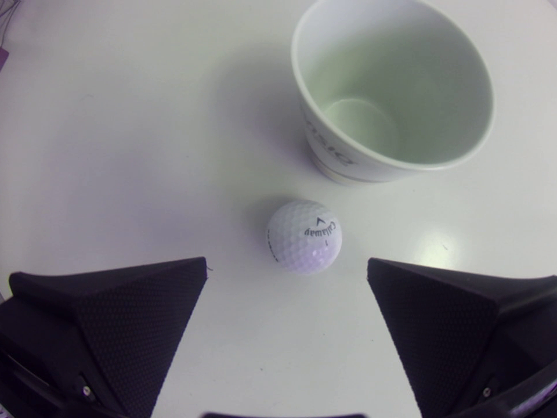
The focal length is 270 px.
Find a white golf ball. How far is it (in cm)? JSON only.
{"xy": [305, 236], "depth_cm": 13.1}
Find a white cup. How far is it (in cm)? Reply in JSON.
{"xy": [393, 87], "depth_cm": 14.2}
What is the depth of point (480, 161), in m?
0.17
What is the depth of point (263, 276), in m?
0.17
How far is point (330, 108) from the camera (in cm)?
17.7
